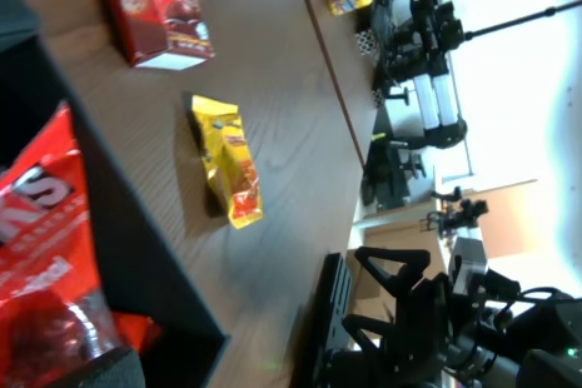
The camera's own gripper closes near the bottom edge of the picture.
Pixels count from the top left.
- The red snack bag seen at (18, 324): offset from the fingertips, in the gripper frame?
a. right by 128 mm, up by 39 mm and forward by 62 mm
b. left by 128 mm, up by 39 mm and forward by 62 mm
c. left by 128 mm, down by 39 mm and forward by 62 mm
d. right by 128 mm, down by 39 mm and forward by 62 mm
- c. left by 128 mm, down by 39 mm and forward by 62 mm
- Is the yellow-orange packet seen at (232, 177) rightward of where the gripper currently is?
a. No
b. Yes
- a. No
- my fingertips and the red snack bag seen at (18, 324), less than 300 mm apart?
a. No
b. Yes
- b. Yes
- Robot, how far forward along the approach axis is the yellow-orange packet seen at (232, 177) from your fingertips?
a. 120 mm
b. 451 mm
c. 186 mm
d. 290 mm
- d. 290 mm
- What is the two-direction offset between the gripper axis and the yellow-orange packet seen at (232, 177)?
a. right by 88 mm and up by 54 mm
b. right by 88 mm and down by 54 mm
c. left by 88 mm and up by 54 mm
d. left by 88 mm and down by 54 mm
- d. left by 88 mm and down by 54 mm
